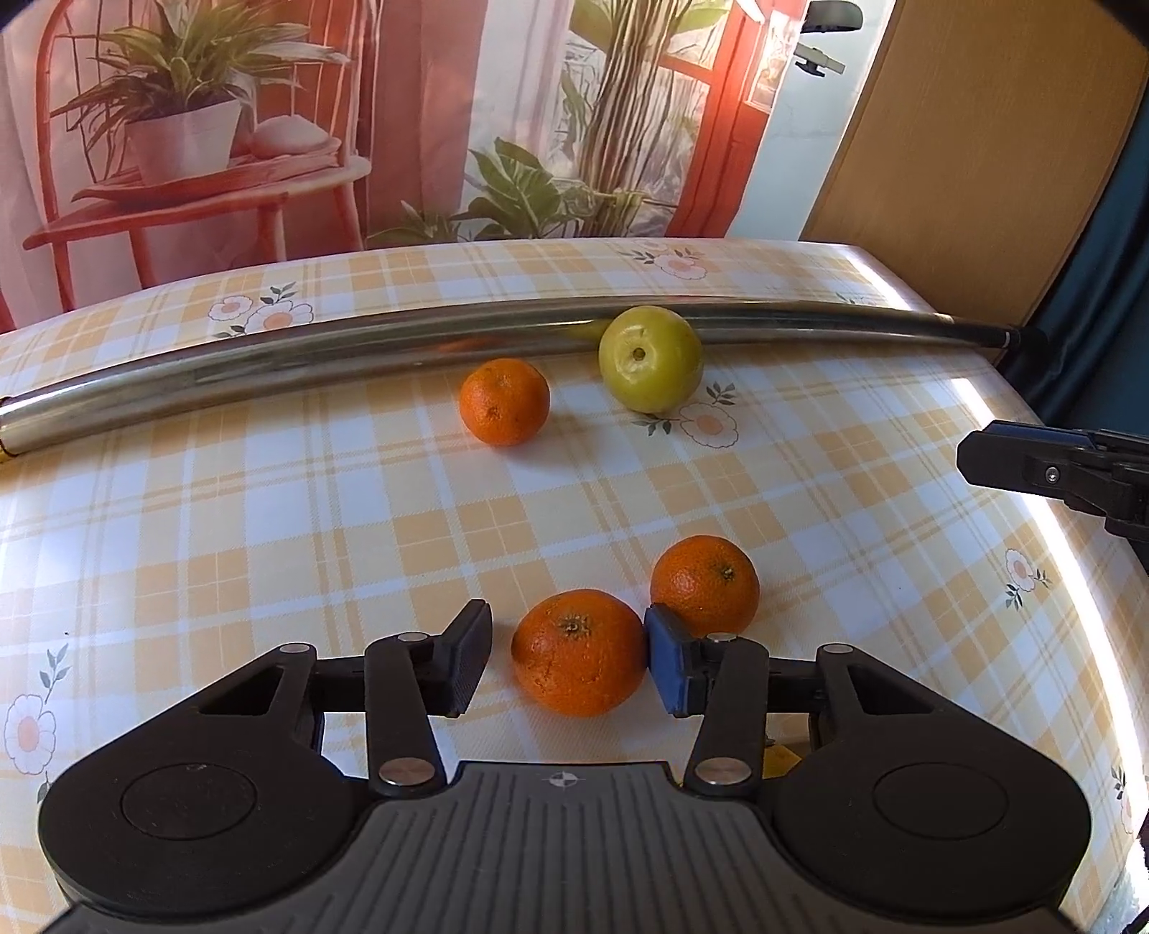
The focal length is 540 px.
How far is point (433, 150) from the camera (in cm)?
51.5
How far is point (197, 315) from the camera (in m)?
0.24
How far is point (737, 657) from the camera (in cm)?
9.5
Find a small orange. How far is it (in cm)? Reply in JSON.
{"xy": [580, 646], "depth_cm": 14.1}
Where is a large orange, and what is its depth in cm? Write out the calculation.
Pixel: (504, 400)
Endpoints: (458, 402), (549, 402)
Size in the image = 549 - 458 = 91 px
Actual size ≈ 3.6 cm
Depth = focal length × actual size / size in the image = 540 × 3.6 / 91 = 21.4 cm
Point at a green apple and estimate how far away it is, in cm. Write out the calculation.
Pixel: (648, 351)
Endpoints: (626, 311), (674, 406)
Size in the image = √((674 - 626)² + (406 - 311)²) = 106 px
Actual size ≈ 4.6 cm
Depth = focal length × actual size / size in the image = 540 × 4.6 / 106 = 23.4 cm
